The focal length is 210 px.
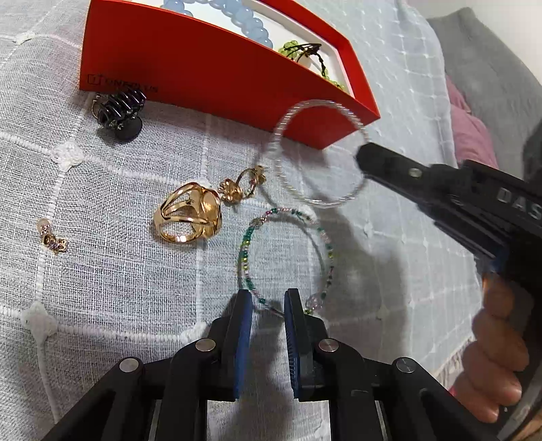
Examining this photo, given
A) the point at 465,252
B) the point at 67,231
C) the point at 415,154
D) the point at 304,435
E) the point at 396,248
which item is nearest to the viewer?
the point at 67,231

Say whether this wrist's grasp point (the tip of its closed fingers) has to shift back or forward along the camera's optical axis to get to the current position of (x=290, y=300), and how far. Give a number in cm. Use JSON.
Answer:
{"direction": "back", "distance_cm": 2.4}

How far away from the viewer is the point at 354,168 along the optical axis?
0.217 meters

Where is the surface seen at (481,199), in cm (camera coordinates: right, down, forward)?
(8.6, -1.1, 7.4)

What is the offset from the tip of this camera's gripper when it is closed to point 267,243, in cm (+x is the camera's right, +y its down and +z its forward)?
(-0.2, -2.6, 0.8)

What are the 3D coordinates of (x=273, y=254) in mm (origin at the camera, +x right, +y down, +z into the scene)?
(1, 15, 139)

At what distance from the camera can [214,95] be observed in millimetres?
121

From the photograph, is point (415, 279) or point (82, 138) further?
point (415, 279)

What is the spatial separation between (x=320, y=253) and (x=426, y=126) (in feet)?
1.778

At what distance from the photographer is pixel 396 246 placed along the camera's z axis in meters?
0.230

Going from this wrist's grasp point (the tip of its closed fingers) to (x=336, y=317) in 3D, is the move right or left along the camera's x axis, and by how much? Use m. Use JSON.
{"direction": "right", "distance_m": 0.043}

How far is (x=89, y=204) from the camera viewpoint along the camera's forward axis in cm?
8.4

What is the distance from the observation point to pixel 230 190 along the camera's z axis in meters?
0.131

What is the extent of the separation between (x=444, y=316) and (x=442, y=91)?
1.889ft

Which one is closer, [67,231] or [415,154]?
[67,231]

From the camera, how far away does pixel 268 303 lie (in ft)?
0.418

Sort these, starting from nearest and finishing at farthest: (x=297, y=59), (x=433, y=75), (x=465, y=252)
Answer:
1. (x=297, y=59)
2. (x=465, y=252)
3. (x=433, y=75)

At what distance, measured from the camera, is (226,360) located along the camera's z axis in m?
0.071

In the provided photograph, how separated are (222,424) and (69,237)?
0.358 feet

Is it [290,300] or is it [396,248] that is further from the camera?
[396,248]

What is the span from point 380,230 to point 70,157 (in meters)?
0.238

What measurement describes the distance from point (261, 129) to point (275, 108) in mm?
23

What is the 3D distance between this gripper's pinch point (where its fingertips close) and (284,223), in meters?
0.042

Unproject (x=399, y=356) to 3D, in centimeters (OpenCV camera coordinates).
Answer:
(12.4, 12.5, 19.3)

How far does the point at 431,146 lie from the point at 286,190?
1.588ft

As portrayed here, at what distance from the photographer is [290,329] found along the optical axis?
9.1 cm

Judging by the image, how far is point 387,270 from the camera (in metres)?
0.208
